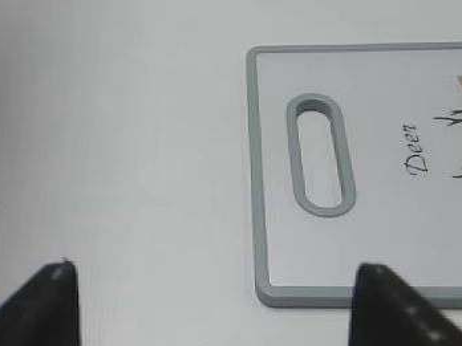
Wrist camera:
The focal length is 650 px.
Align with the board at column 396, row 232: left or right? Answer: right
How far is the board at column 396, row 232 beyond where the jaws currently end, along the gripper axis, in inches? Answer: Close to 10.2 in.
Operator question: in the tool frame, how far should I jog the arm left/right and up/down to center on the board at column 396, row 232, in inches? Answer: Shift 4.6 in right and 4.9 in down.
